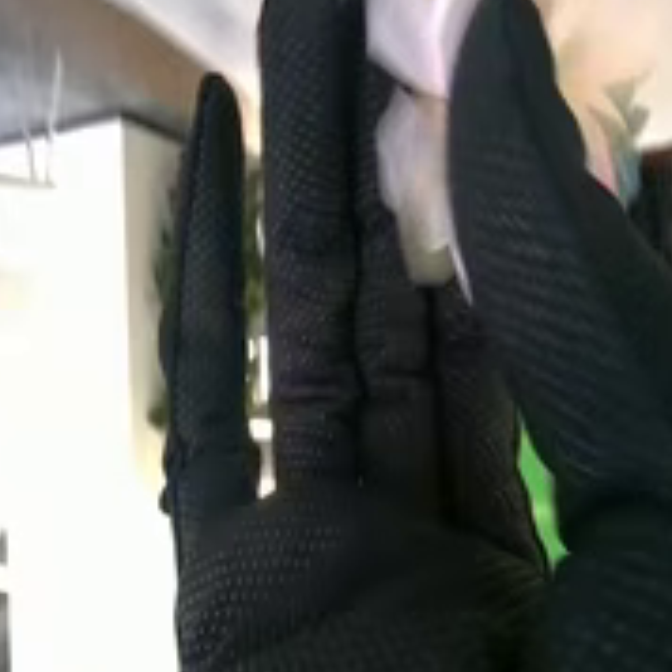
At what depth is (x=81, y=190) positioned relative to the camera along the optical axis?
263.8 cm

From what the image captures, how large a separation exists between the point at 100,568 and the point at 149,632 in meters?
0.374

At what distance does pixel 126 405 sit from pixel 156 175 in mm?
871

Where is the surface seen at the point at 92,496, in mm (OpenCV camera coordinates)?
(-1456, 539, 2646)

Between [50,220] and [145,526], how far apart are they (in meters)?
1.208

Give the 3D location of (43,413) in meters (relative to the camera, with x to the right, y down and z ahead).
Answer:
(-1.795, 0.265, 2.715)

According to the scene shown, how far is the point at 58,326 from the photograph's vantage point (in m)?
2.678

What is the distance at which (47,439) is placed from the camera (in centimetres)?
271.2

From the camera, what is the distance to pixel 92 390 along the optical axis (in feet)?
8.634

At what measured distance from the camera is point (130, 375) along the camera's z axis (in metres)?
2.554

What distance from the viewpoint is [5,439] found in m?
2.788

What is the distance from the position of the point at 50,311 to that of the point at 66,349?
0.168 m

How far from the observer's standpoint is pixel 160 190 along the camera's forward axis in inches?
112.71

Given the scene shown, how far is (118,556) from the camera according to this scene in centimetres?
261.7

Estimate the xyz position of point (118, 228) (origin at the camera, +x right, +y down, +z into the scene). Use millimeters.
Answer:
(-1289, -363, 2589)

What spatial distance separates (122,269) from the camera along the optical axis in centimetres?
257.8
